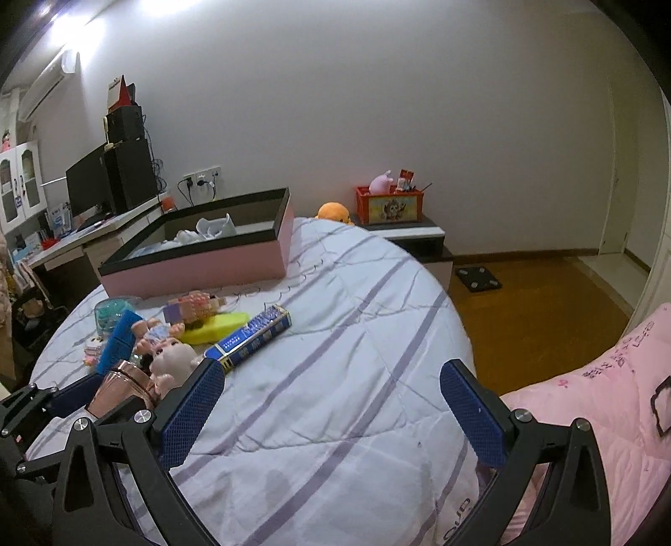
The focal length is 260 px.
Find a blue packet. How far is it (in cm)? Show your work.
Pixel: (252, 338)
Edges: (241, 327), (258, 350)
Apparent size = sqrt((258 - 241)**2 + (350 - 327)**2) = 29 px
Physical size ~ 2.3 cm
Depth = focal length * physical size / apparent size = 260 * 2.3 / 29 = 20.6 cm
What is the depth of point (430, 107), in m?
1.103
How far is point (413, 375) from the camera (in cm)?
15.9
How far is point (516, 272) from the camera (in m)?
1.509
